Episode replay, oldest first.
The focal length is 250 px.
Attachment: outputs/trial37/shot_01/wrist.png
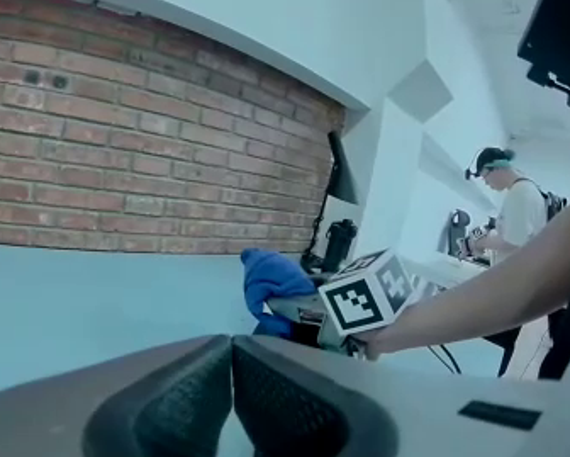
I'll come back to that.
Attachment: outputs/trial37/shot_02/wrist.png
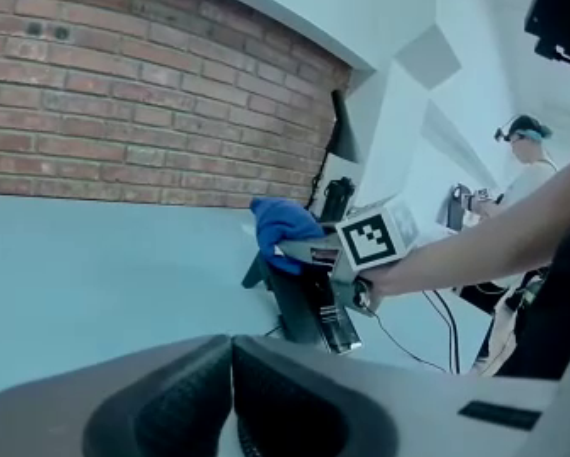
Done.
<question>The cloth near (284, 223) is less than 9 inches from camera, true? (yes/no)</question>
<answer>no</answer>
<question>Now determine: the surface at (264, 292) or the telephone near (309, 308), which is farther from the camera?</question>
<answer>surface at (264, 292)</answer>
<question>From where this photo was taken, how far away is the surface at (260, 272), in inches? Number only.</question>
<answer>17.5</answer>
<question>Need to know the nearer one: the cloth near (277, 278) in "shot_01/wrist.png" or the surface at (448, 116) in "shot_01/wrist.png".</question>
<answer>cloth near (277, 278) in "shot_01/wrist.png"</answer>
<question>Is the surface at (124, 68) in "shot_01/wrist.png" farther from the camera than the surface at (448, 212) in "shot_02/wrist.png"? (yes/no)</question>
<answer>no</answer>
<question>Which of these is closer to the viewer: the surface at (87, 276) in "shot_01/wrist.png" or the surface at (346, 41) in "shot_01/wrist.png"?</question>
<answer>surface at (87, 276) in "shot_01/wrist.png"</answer>
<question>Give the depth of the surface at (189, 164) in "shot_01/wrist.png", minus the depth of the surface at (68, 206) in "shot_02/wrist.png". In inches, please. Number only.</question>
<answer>7.4</answer>
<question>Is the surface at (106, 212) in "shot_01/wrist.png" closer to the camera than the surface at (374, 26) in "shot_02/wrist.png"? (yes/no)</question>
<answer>yes</answer>
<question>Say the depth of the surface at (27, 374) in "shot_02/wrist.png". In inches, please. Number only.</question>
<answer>6.6</answer>
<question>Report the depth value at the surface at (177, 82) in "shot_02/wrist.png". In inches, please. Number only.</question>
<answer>24.0</answer>
